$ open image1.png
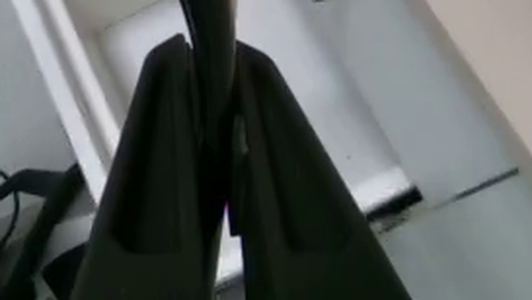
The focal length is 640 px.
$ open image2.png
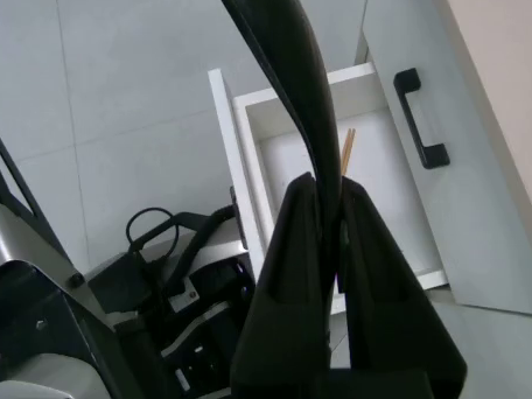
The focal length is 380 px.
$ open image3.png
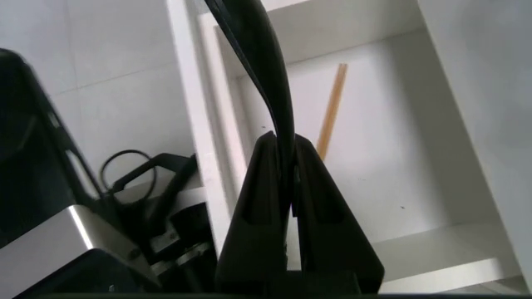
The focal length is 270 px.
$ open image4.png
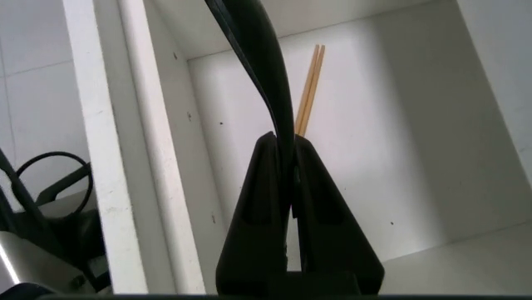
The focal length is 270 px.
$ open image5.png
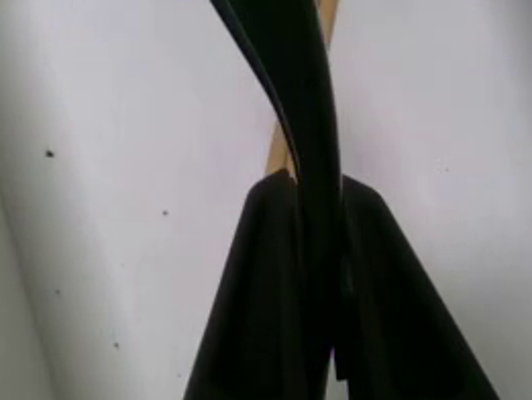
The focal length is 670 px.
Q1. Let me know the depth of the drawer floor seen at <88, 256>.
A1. 25.1 cm

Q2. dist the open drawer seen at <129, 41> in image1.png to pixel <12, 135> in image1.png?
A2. 43.2 cm

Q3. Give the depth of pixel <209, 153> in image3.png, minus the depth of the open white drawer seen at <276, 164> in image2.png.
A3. -42.1 cm

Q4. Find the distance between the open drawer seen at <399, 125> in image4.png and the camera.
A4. 29.0 cm

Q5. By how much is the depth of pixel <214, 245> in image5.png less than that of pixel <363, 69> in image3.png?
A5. 13.3 cm

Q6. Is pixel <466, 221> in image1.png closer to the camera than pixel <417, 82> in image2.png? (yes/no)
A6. no

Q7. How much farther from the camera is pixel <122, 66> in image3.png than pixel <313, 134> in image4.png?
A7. 50.6 cm

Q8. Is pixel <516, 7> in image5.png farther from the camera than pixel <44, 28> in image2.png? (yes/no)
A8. no

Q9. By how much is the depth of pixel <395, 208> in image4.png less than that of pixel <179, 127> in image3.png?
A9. 46.4 cm

